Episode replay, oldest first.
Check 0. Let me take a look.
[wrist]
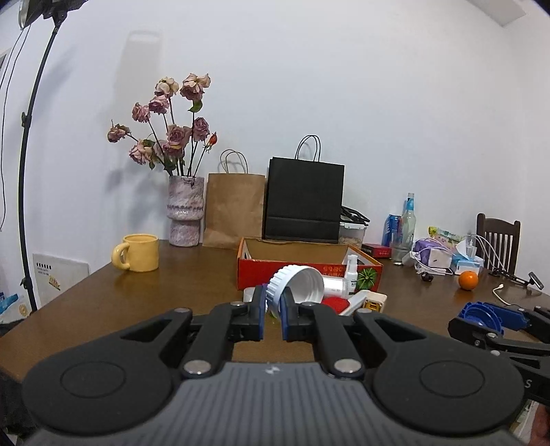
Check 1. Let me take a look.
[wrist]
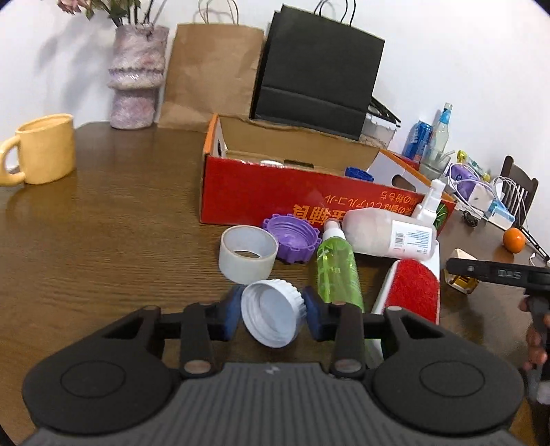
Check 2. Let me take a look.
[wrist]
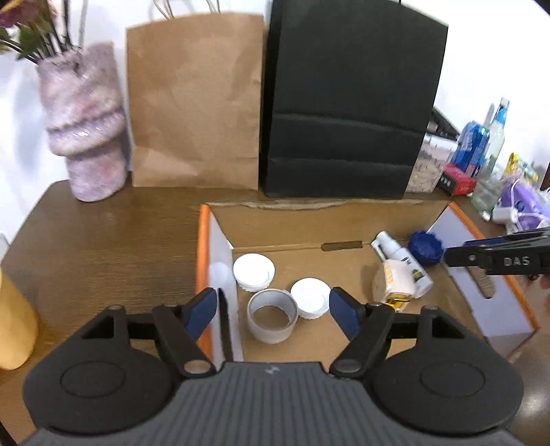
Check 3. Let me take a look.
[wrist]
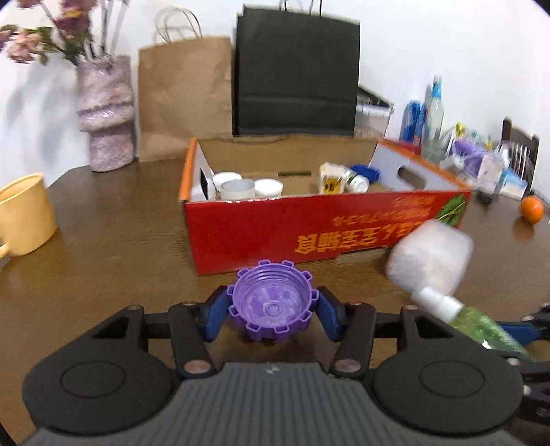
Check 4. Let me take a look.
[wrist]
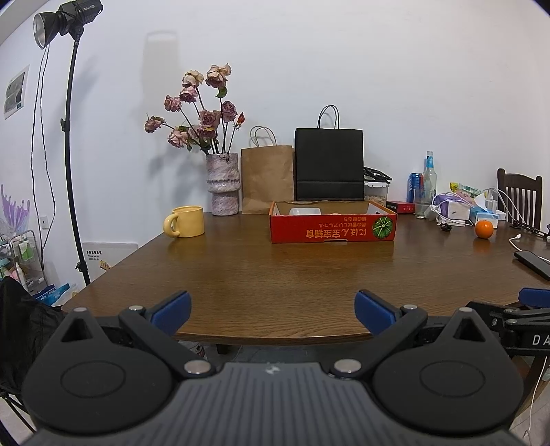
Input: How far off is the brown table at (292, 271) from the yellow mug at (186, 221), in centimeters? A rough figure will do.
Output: Close to 37 cm.
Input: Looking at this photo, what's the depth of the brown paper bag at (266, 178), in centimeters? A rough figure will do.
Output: I'd estimate 97 cm.
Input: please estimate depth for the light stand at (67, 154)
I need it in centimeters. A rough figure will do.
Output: The depth is 71 cm.
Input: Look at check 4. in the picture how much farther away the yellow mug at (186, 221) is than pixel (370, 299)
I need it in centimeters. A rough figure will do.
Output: Around 57 cm, I think.
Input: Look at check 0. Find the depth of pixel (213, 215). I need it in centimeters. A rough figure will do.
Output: It's roughly 89 cm from the lens.
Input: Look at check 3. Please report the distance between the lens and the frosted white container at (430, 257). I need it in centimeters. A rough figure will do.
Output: The depth is 18 cm.
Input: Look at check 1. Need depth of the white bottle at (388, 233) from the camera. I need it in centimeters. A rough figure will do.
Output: Depth: 21 cm.
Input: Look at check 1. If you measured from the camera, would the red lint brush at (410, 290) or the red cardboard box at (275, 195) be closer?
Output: The red lint brush is in front.
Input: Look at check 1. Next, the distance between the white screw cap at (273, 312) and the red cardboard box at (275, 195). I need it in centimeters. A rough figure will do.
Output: Close to 12 cm.
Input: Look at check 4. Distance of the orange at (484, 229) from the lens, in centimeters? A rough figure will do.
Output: Depth: 58 cm.
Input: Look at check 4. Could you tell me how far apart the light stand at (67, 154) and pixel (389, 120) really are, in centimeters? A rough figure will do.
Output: Estimated: 131 cm.
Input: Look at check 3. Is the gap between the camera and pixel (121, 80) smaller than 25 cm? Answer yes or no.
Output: No
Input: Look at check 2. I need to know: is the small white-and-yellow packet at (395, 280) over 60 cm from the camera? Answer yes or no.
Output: No
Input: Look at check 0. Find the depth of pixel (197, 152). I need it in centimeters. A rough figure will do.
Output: Maybe 90 cm.
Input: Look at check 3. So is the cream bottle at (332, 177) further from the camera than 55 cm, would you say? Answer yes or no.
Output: No
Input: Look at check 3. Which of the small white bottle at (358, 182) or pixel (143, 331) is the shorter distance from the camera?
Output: That would be pixel (143, 331).
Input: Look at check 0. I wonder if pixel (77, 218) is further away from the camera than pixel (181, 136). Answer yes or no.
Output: Yes
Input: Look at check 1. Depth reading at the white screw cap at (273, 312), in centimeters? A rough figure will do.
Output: I'd estimate 14 cm.
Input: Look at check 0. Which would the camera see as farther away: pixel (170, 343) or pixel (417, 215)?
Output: Pixel (417, 215) is further away.
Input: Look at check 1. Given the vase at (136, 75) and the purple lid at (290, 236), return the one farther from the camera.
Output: I think the vase.
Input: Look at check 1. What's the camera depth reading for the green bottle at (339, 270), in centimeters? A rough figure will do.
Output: Roughly 18 cm.
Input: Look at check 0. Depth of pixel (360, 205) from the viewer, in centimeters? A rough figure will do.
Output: I'd estimate 98 cm.
